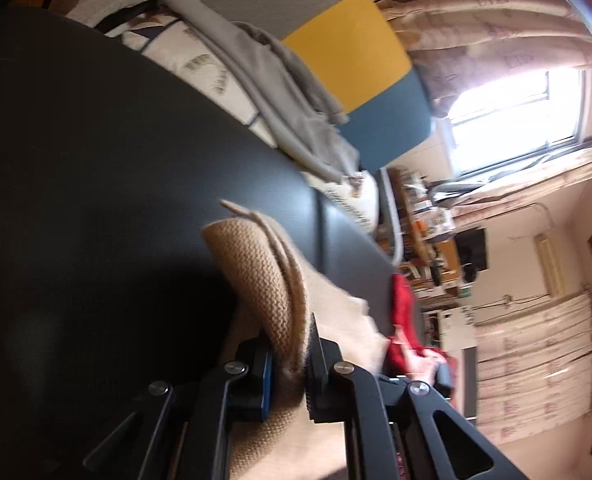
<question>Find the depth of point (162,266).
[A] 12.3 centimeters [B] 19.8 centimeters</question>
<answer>[B] 19.8 centimeters</answer>
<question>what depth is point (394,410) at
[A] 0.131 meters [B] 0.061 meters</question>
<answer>[B] 0.061 meters</answer>
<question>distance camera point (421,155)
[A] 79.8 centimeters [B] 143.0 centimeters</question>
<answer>[B] 143.0 centimeters</answer>
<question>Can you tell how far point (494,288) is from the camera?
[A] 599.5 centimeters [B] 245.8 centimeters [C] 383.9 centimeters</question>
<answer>[B] 245.8 centimeters</answer>
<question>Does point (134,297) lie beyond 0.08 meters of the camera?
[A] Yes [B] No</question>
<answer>[A] Yes</answer>
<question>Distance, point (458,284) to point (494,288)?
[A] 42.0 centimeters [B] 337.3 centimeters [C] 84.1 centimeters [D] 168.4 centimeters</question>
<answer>[C] 84.1 centimeters</answer>
